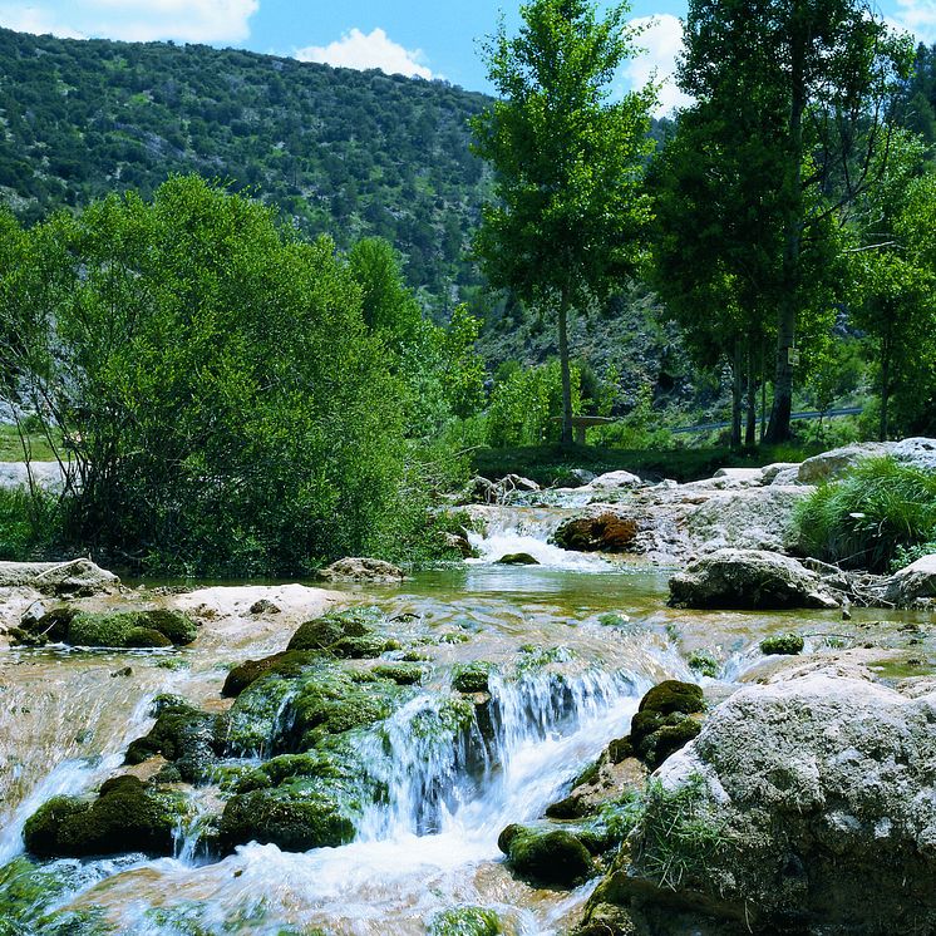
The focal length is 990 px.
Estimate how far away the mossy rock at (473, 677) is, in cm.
814.1
